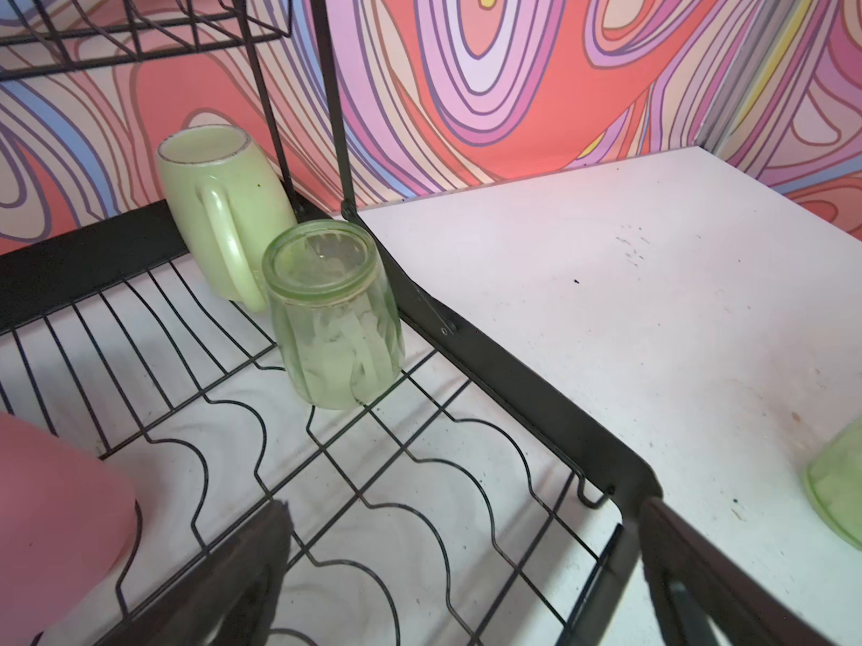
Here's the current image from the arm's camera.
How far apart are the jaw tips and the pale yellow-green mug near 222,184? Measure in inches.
Approximately 9.9 in

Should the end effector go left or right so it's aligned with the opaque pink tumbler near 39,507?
Left

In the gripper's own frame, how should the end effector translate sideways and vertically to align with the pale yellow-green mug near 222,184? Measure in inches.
6.2 in to the left / 2.2 in up

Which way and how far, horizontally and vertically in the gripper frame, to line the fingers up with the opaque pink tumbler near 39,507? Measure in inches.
6.8 in to the left / 1.7 in down

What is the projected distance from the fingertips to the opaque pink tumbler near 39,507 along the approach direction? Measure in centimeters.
Approximately 4.0 cm

